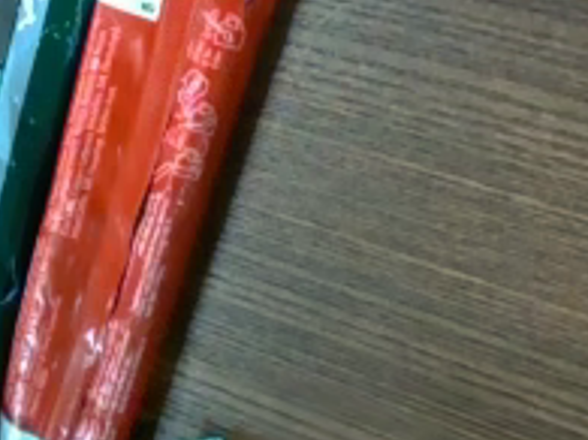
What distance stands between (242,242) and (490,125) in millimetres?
48

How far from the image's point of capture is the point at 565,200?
150 mm

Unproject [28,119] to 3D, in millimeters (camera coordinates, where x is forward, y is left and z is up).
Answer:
(166, 46, 18)

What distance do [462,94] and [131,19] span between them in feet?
0.18

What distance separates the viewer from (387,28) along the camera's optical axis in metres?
0.15

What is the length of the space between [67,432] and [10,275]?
3.1cm

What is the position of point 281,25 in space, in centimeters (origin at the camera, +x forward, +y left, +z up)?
(16.0, 0.2, 3.2)

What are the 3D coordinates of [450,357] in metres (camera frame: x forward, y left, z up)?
(0.163, -0.025, -0.022)

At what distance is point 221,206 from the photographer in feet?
0.56

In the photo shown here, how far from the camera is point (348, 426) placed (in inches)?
6.80

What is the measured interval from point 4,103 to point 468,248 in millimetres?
81

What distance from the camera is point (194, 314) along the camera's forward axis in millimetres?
179

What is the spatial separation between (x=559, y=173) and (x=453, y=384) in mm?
39

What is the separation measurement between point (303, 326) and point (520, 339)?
3.7 cm

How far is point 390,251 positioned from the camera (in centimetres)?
16.2

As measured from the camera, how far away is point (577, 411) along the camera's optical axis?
6.20 inches

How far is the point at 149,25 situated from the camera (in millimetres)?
158

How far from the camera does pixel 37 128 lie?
0.550 ft

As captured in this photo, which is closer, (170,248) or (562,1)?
(562,1)
